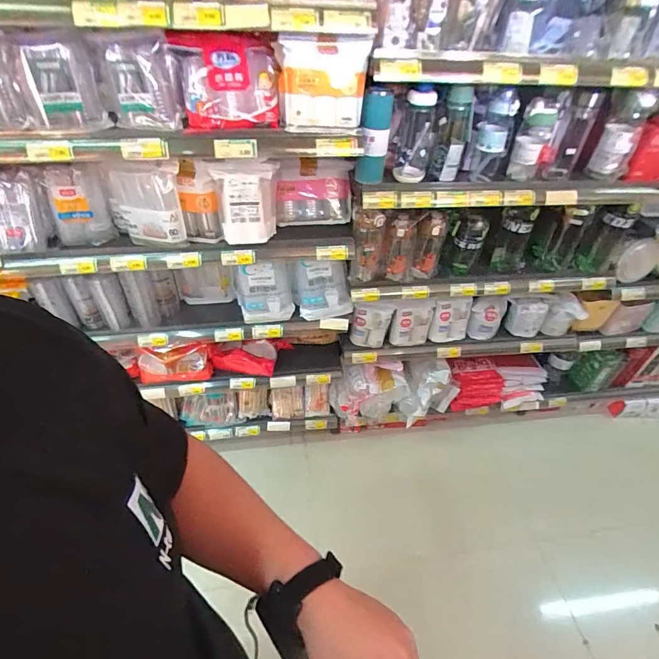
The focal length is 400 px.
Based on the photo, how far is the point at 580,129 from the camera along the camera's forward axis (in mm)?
1017

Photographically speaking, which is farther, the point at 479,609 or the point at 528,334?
the point at 479,609

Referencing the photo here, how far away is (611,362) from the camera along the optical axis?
62.70 inches

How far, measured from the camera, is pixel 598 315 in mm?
1391

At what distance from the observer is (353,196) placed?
1.053 meters

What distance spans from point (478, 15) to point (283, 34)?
1.322 ft

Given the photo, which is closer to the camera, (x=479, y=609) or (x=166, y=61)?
(x=166, y=61)

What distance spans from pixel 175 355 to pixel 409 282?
766 millimetres

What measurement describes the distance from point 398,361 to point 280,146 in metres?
0.788

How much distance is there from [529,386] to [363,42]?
4.512 ft

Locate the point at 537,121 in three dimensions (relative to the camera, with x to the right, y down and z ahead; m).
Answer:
(0.521, -0.519, 0.988)

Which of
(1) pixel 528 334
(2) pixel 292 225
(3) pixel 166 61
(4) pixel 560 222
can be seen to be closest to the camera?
(3) pixel 166 61

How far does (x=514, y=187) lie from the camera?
105.8 centimetres

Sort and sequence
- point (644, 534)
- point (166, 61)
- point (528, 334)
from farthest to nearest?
point (644, 534) → point (528, 334) → point (166, 61)

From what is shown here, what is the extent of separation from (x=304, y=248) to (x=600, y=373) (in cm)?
136.5

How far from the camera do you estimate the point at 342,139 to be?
86.5 cm

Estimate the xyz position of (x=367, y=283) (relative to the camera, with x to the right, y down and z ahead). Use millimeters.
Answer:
(113, -136, 1175)

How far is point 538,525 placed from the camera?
1755 mm

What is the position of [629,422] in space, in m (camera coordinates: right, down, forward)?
(1.316, 0.407, 1.732)

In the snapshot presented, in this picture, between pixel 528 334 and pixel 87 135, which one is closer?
pixel 87 135

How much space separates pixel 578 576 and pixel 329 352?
1.532m

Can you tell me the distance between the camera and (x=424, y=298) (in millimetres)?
1198

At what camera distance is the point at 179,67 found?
2.580 feet
